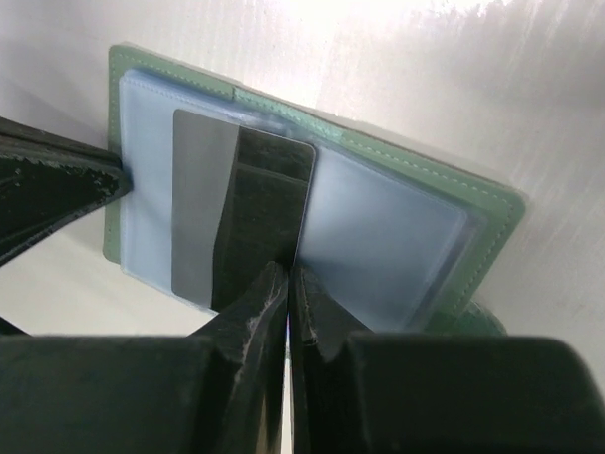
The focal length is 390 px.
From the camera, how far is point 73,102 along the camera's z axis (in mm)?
173

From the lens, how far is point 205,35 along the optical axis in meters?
0.137

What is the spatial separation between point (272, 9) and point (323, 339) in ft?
0.346

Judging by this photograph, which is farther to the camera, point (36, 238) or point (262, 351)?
point (36, 238)

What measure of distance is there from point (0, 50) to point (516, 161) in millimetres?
224

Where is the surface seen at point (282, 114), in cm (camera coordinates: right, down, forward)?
(-0.7, -3.9, 13.6)

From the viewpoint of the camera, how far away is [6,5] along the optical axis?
0.547ft

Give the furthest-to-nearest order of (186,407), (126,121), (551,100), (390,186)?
(126,121), (390,186), (551,100), (186,407)

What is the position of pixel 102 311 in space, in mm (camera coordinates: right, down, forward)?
(-119, 50, 229)

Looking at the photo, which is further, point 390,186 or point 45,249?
point 45,249

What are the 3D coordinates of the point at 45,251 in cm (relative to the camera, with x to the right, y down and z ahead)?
(-15.3, 1.5, 22.8)

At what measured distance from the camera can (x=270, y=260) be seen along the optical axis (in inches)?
6.05

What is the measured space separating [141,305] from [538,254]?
7.40 inches

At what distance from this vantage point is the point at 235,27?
0.132 m

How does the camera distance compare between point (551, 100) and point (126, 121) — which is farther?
point (126, 121)

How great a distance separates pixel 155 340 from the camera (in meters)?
0.033

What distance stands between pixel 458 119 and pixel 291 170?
5.5cm

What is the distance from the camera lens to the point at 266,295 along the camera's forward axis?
10.4cm

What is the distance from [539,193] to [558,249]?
0.062ft

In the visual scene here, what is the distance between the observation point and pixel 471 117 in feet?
0.378

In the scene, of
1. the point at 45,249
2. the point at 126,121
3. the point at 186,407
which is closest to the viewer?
the point at 186,407

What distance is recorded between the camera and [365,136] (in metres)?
0.128

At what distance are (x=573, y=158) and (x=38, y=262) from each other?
0.273 meters
